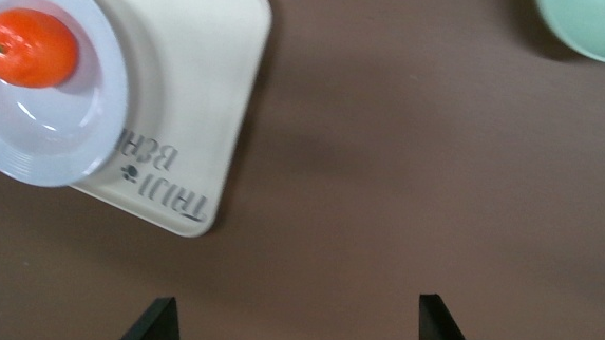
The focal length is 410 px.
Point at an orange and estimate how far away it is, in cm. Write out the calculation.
Pixel: (32, 48)
Edge pixels: (32, 10), (32, 87)
Span in the image = 87 - 10 = 77 px
Real span ≈ 7.4 cm
Distance from the camera = focal length * real span / span in the image = 410 * 7.4 / 77 = 39.4 cm
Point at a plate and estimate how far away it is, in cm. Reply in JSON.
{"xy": [51, 135], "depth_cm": 45.5}
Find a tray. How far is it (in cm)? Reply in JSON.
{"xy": [191, 23], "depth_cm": 39.4}
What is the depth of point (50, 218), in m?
0.481
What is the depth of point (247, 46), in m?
0.384
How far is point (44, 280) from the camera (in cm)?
49.9
